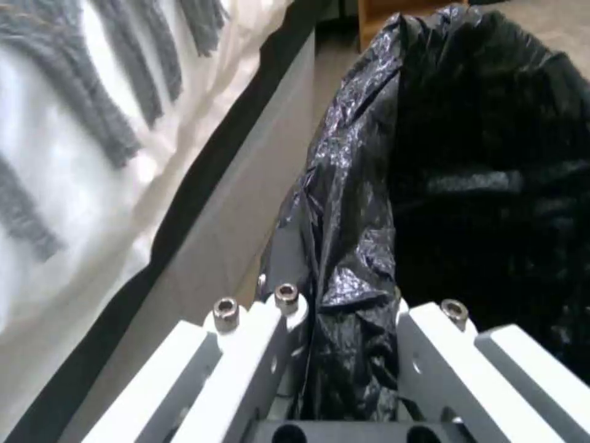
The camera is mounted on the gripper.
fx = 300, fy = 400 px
Question: How far is the point at (242, 381) from where the picture was taken? [centimeters] Tell me briefly.
Answer: Estimated at 7.0 centimetres.

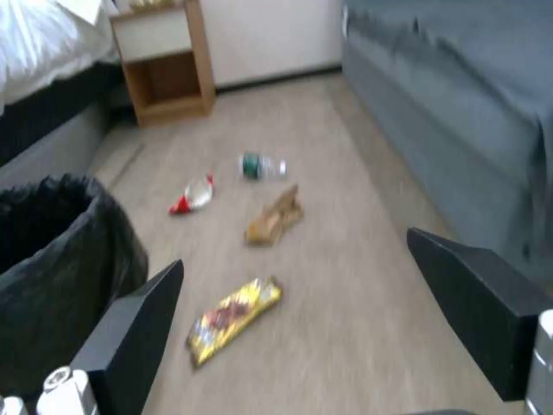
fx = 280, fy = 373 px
Question: How far is the point at (207, 382) from where the picture was taken? [centimeters] Tell me briefly.
Answer: Estimated at 48.9 centimetres.

